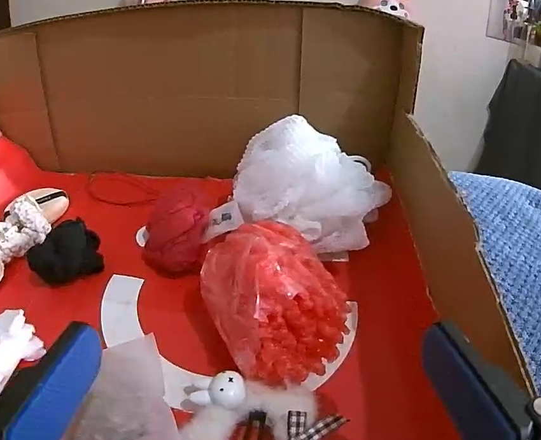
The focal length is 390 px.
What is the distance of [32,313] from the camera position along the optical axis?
0.178m

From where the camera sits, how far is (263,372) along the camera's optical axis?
14.0cm

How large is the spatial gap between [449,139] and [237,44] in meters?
1.140

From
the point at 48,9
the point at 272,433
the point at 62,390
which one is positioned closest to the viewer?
the point at 62,390

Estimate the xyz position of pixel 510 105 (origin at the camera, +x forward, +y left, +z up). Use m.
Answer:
(0.985, -0.728, 0.342)

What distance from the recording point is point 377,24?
0.737 feet

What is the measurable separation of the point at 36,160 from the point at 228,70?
196 mm

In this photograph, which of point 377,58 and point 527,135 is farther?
point 527,135

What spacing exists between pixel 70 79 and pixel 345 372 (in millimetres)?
280

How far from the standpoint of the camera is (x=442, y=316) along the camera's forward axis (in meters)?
0.152

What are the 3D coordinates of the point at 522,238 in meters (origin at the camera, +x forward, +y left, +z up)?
(0.257, -0.195, -0.015)

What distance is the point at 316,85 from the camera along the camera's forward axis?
254mm

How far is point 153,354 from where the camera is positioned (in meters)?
0.155

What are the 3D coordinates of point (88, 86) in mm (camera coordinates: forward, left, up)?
(267, 141, 103)

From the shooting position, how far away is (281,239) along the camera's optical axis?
0.164 m

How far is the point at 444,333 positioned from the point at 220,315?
9.0cm

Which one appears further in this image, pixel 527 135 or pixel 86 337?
pixel 527 135

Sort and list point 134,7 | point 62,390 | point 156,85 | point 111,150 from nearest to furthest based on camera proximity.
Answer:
point 62,390
point 134,7
point 156,85
point 111,150

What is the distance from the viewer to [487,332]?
0.111 meters

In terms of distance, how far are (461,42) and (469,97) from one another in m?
0.184

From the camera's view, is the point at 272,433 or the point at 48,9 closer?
the point at 272,433

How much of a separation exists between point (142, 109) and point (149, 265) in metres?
0.127

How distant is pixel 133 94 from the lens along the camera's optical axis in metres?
0.269
